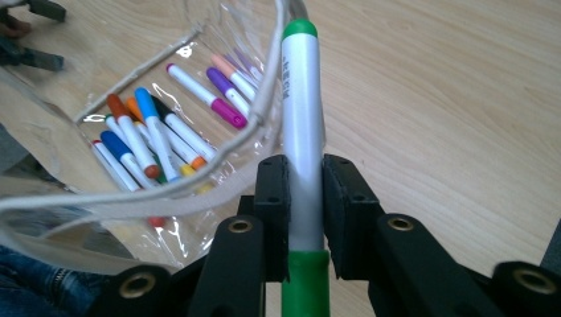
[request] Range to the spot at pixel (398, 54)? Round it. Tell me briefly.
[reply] 36 centimetres, roughly.
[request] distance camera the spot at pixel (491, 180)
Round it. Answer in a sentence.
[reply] That's 29 centimetres.
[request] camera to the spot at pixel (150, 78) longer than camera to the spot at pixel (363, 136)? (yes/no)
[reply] Yes.
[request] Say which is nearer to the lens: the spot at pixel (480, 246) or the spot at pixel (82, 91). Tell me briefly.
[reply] The spot at pixel (480, 246), I think.
